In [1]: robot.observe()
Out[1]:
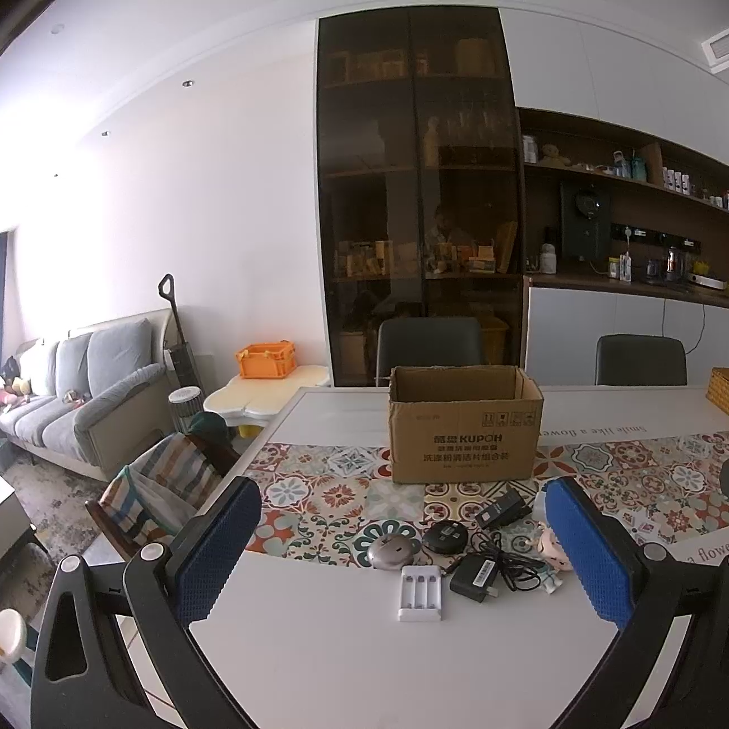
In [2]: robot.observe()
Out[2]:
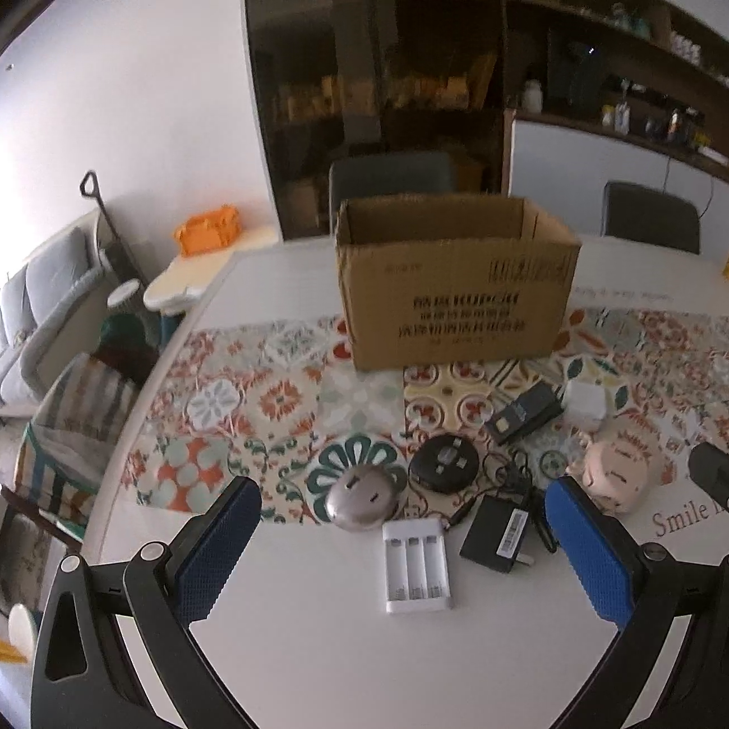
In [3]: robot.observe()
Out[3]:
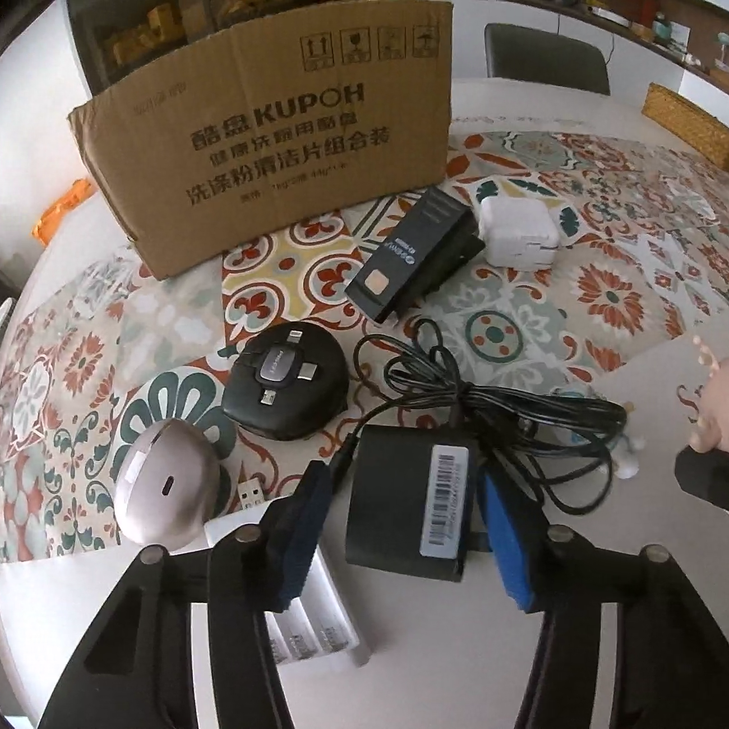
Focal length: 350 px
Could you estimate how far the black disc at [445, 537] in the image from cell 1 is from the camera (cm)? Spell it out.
Forty centimetres.
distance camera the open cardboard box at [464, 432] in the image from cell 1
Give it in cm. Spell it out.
Fifty centimetres.
